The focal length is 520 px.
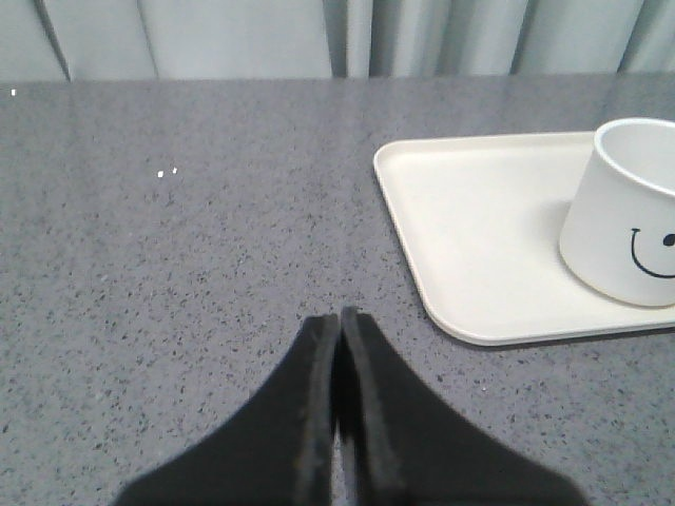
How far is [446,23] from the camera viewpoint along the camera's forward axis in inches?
23.37

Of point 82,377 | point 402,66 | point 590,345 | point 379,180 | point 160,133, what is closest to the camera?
point 82,377

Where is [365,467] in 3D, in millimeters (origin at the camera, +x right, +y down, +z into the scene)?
(4, 33, 71)

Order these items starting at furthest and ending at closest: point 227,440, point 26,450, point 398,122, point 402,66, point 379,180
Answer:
point 402,66 → point 398,122 → point 379,180 → point 26,450 → point 227,440

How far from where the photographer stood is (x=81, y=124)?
1.558ft

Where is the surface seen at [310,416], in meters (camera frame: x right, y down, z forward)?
(-0.004, 0.027, 0.075)

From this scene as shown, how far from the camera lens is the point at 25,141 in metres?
0.449

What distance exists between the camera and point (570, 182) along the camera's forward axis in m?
0.436

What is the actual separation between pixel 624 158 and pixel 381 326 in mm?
196

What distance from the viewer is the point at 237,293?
325mm

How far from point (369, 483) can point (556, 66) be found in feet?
2.144

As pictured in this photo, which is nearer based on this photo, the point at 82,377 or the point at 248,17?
the point at 82,377

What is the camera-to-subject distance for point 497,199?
0.413m

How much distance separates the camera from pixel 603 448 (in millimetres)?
256

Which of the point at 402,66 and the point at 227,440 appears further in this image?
the point at 402,66

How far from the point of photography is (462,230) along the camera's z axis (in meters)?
0.382

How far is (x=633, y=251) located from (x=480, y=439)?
0.931 feet

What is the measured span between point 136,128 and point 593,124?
44.3 centimetres

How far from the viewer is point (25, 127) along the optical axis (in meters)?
0.467

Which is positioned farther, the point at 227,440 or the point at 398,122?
the point at 398,122

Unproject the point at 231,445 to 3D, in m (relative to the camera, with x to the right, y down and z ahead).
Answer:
(-0.014, 0.028, 0.067)

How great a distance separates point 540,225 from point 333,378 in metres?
0.327

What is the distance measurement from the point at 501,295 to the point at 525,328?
2.8 centimetres
